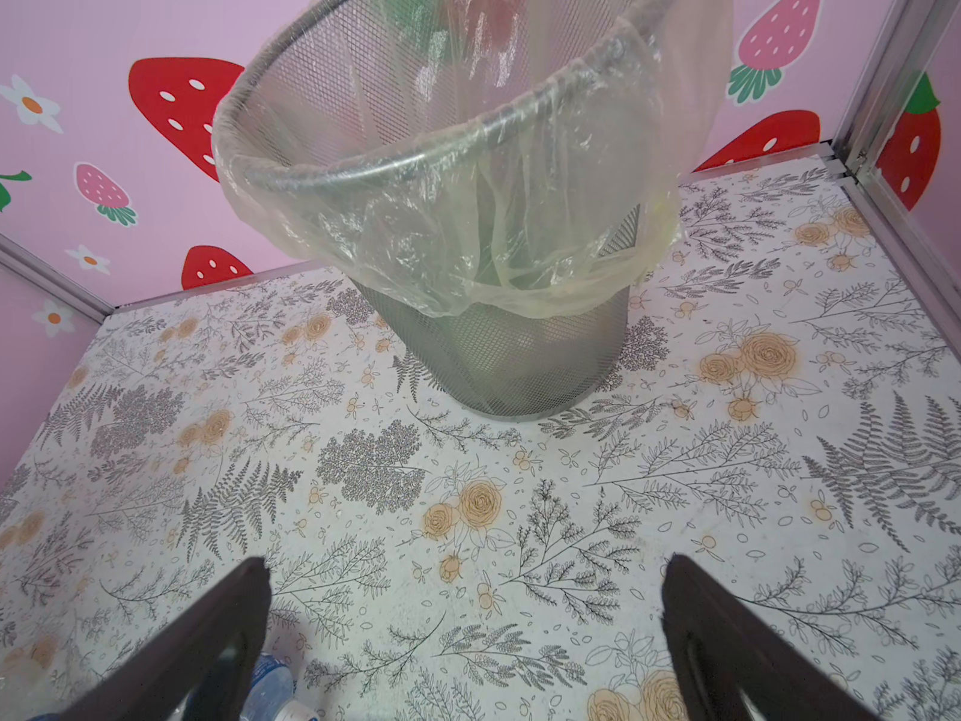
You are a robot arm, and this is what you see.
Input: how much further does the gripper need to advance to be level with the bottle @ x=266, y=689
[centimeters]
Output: 10.1 centimeters along the approach axis.
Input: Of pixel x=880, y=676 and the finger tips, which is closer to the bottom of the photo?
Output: Pixel x=880, y=676 is nearer the bottom of the photo than the finger tips.
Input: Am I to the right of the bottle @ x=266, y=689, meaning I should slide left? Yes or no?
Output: Yes
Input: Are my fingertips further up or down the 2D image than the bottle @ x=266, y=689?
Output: The fingertips are further up in the 2D image.
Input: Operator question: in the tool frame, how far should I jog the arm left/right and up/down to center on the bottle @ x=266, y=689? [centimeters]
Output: You'd move 15.0 centimeters to the left and 25.4 centimeters down.
